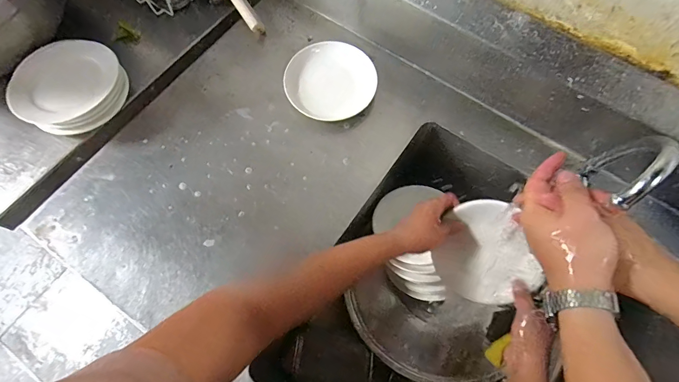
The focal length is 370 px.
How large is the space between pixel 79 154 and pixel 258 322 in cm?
42.6

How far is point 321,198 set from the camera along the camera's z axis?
0.544 metres

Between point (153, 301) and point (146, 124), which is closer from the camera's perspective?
point (153, 301)

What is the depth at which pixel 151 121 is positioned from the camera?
586 mm

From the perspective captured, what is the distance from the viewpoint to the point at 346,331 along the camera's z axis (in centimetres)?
61.1

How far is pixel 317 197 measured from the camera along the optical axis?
1.788 ft

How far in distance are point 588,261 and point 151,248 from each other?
20.07 inches

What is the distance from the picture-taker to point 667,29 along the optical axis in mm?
422

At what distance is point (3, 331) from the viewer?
1262 mm

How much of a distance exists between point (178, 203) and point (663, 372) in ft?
2.370

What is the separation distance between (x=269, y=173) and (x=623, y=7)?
491mm

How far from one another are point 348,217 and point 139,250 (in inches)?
11.37

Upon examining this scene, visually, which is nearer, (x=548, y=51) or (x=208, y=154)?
(x=548, y=51)

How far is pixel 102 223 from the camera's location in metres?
0.517

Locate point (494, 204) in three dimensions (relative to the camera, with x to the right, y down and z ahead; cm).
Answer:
(19.4, 1.7, 46.4)

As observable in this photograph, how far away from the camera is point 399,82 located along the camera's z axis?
2.042 ft

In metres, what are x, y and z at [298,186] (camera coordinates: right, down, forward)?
(-0.061, -0.007, 0.552)

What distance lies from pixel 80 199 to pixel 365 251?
42.0 centimetres

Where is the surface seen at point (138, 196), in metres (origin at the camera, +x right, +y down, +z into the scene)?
(-0.289, 0.008, 0.533)

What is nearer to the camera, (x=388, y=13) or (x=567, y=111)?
(x=567, y=111)

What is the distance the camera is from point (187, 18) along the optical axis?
0.713m
